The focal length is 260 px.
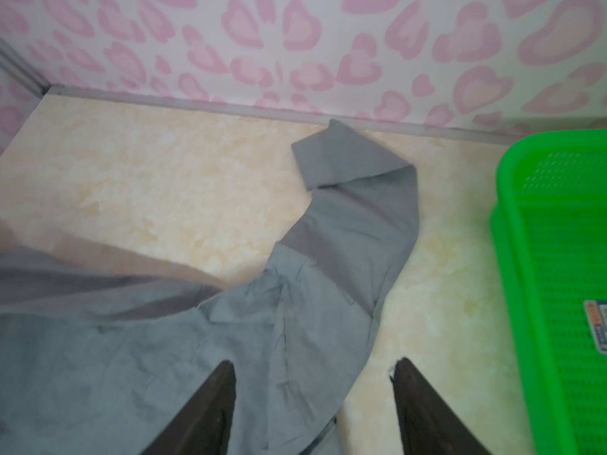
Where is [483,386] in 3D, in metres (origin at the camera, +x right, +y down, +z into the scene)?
(0.204, 0.168, 0.280)

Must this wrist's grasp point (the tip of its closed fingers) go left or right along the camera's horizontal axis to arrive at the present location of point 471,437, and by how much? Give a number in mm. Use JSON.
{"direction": "right", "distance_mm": 38}

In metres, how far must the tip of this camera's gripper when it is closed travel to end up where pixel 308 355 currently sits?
0.23

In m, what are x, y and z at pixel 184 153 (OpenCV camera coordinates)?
(-0.209, -0.122, 0.457)

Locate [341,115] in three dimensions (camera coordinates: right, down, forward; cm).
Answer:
(6.9, -18.9, 46.0)

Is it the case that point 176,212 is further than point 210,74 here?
No

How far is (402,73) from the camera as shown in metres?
0.36

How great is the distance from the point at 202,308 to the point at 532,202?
1.512ft

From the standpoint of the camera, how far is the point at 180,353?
1.108ft

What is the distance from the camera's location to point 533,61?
307 mm

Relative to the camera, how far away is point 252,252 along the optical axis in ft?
1.24

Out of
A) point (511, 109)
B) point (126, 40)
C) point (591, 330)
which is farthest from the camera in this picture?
point (126, 40)

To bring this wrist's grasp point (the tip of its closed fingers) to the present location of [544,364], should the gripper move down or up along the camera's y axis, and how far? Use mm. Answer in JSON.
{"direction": "down", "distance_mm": 53}

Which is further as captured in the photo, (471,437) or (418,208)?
(418,208)

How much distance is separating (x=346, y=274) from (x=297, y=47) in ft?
1.03

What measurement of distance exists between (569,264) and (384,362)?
0.26 meters

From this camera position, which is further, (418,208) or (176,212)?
(176,212)

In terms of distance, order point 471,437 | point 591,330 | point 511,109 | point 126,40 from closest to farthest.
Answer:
point 471,437, point 591,330, point 511,109, point 126,40

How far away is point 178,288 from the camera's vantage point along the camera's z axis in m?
0.36

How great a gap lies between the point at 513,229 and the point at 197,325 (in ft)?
1.25

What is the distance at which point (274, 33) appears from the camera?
1.196 ft

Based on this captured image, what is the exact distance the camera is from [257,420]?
0.30 meters

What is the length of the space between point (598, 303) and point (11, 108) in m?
1.08

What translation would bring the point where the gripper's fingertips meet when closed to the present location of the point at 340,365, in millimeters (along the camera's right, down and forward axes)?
(43, 105, 211)

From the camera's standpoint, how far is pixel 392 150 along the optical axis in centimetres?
40.2

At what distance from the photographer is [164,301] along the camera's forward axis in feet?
1.17

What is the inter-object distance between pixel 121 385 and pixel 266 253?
0.790 feet
